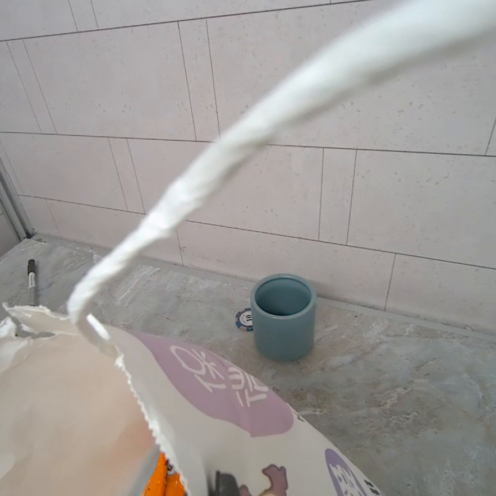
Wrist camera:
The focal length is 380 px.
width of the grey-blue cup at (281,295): 71 millimetres
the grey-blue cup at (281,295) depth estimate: 474 millimetres
